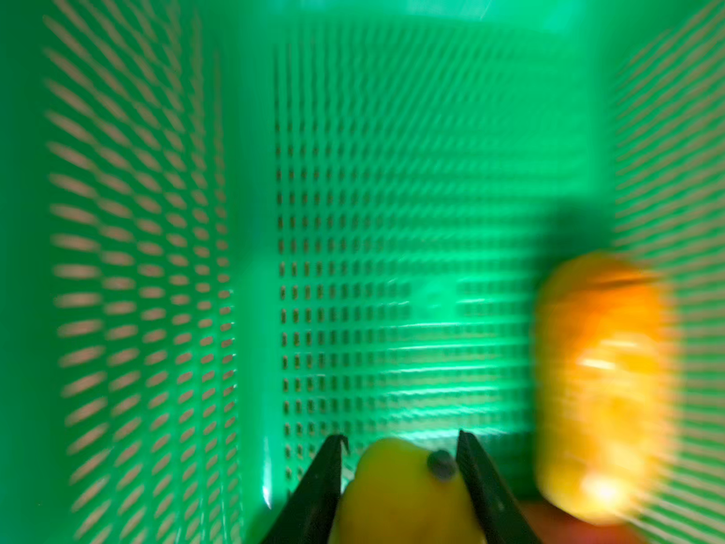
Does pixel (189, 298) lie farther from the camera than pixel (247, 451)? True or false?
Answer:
false
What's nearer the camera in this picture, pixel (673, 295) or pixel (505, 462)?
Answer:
pixel (673, 295)
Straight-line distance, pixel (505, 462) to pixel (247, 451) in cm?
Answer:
14 cm
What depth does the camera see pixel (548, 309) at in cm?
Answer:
15 cm
